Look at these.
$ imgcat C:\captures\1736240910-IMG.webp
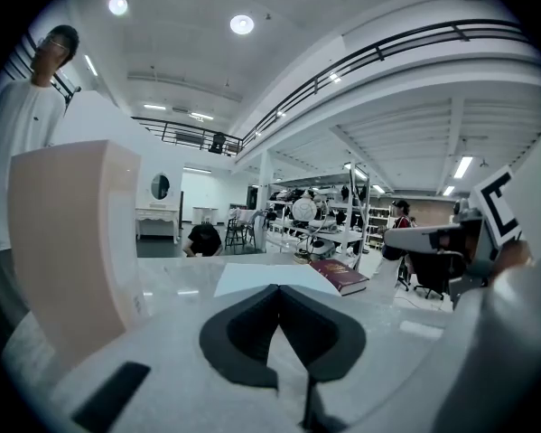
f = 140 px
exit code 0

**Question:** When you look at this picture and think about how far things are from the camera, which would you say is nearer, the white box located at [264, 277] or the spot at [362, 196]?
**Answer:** white box located at [264, 277]

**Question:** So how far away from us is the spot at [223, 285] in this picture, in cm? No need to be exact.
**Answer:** 32

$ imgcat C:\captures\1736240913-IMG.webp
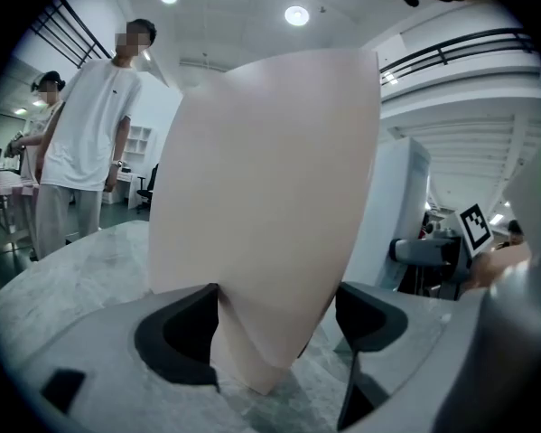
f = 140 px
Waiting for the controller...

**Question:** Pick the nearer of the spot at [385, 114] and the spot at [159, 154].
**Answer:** spot at [385, 114]

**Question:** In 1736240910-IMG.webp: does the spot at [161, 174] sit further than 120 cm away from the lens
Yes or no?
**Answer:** Yes

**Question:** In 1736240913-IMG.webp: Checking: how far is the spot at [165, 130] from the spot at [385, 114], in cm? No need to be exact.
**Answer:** 434

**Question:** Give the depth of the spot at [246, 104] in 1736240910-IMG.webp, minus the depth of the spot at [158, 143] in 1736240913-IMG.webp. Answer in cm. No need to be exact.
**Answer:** 243

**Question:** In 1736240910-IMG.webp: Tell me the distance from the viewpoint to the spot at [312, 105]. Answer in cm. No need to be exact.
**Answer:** 171

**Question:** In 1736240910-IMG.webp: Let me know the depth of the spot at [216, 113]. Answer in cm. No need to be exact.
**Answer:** 614

